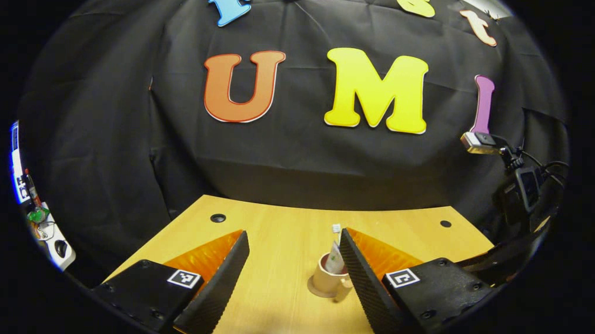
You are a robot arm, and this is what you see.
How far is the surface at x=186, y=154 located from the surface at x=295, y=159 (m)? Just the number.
0.42

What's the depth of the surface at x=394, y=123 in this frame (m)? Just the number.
0.51

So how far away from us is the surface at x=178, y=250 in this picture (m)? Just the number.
0.39

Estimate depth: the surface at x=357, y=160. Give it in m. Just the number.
0.58

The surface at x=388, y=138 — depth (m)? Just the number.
0.54

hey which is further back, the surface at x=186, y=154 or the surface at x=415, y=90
surface at x=186, y=154

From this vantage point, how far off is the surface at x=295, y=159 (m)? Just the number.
0.59

